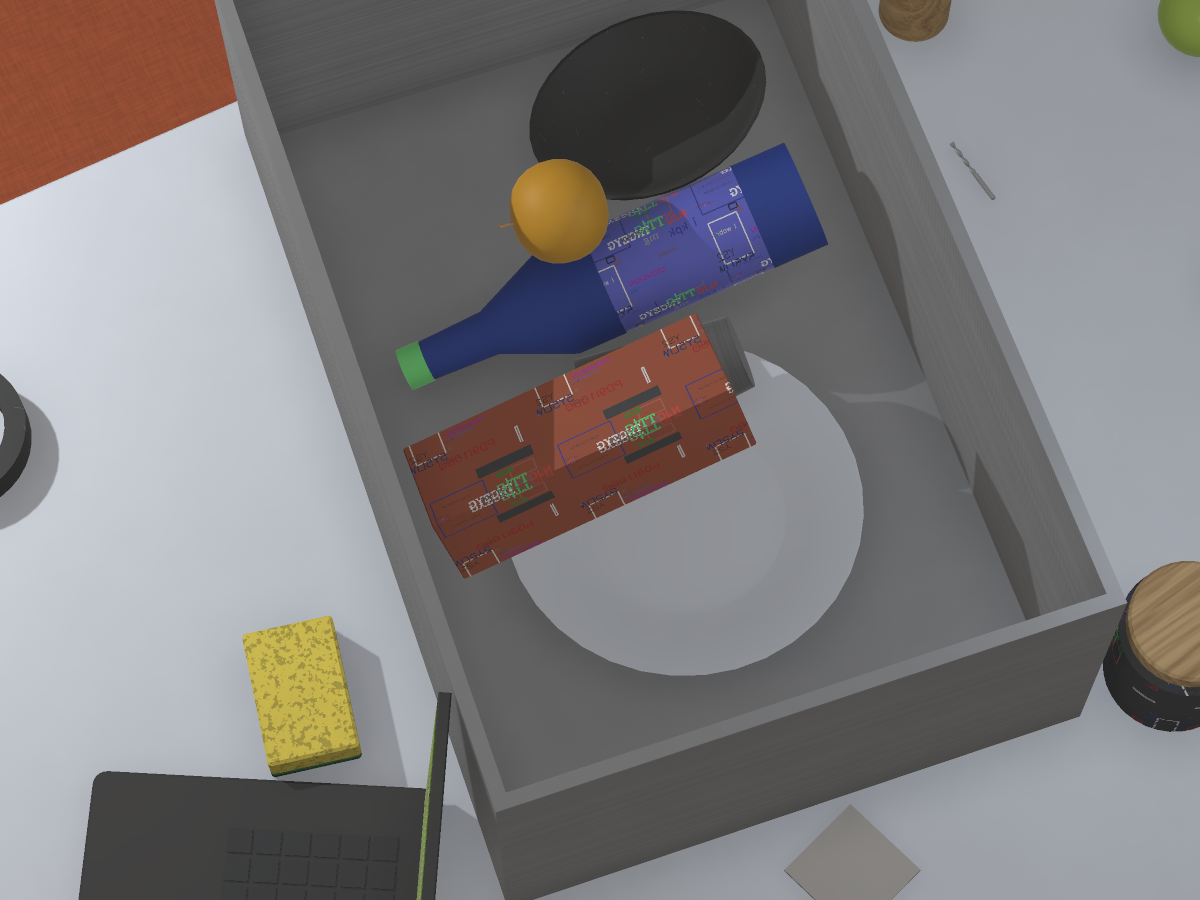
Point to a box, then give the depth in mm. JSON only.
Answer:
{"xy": [578, 446], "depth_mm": 2075}

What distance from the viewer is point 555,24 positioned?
91.35 inches

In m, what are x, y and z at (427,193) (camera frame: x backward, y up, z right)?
(-2.311, 0.182, -0.122)

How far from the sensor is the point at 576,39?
7.709ft

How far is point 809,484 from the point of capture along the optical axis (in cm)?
221.2

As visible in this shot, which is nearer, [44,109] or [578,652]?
[578,652]

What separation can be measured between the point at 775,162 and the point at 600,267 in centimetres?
13.8

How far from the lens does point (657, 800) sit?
2003mm

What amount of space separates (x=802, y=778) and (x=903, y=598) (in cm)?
18.0

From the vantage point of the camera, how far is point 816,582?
2.177 metres

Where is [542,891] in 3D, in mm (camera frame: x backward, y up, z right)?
(-2104, -285, -37)

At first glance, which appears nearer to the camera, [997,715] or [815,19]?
[997,715]

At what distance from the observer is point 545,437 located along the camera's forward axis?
2.087 metres

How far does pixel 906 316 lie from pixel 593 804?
1.543 feet

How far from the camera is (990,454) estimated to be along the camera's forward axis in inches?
84.11

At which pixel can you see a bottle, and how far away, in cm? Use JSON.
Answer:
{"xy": [638, 269], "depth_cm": 219.3}

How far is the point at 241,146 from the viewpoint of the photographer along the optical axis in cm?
233.0

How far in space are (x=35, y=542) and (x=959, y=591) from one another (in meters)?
0.627

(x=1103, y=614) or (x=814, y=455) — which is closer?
(x=1103, y=614)
